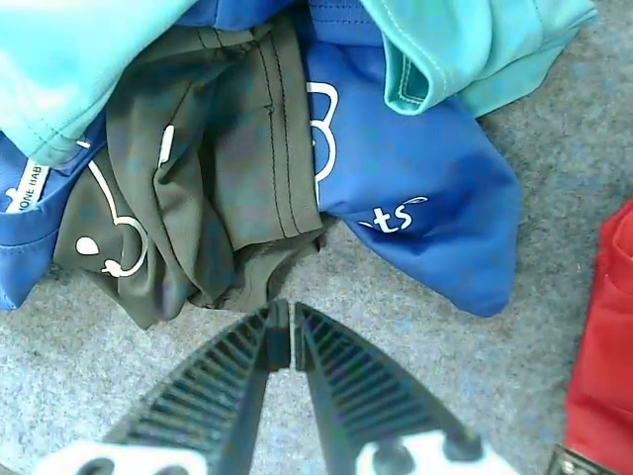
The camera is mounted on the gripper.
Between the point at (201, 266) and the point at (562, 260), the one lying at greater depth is the point at (562, 260).
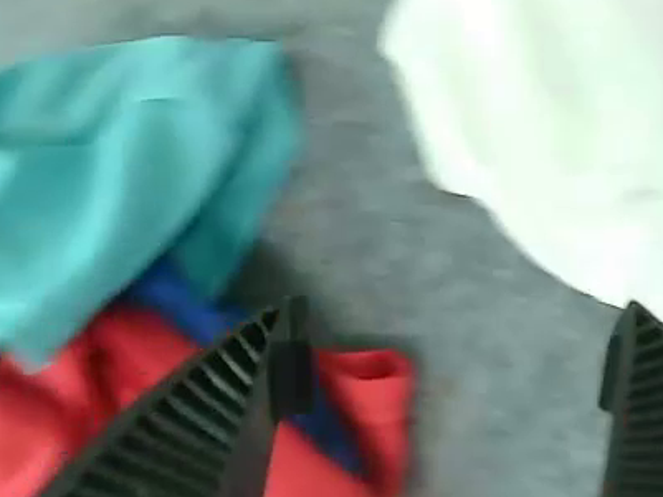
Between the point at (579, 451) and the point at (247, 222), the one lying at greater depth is the point at (247, 222).
